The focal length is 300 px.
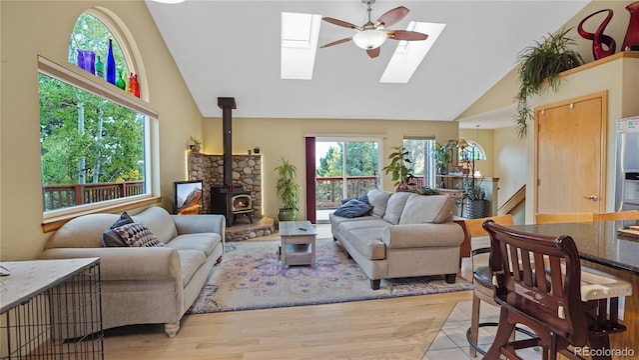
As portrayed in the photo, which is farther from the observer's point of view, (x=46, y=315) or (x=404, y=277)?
(x=404, y=277)

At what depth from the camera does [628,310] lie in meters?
1.34

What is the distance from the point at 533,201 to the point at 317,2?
13.0 feet

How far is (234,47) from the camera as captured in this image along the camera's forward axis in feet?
15.0

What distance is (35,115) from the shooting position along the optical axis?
2223mm

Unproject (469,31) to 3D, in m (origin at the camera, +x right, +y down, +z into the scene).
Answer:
(2.24, -2.21, 4.48)

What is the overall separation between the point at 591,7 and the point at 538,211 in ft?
9.29

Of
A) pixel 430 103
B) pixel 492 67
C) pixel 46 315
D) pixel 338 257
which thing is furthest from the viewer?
pixel 430 103

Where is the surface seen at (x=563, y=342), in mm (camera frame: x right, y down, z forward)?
(925, 615, 1137)

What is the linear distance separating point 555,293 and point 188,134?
5510 millimetres

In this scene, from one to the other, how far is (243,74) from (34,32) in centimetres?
314

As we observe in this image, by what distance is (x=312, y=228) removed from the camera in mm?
3904

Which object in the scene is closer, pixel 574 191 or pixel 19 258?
pixel 19 258

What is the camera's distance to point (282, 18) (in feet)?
13.8

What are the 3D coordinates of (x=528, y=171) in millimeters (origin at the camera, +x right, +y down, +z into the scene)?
(2984, -121, 4281)

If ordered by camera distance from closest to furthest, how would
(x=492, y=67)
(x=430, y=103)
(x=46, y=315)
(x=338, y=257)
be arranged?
(x=46, y=315) → (x=338, y=257) → (x=492, y=67) → (x=430, y=103)

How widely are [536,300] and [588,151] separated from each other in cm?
326

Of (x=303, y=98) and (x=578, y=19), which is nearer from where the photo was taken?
(x=578, y=19)

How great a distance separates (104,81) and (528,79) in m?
5.01

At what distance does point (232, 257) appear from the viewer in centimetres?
420

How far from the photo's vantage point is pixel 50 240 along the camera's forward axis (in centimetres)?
230

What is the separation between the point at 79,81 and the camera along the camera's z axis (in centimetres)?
269

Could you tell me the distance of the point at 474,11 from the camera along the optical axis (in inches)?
164
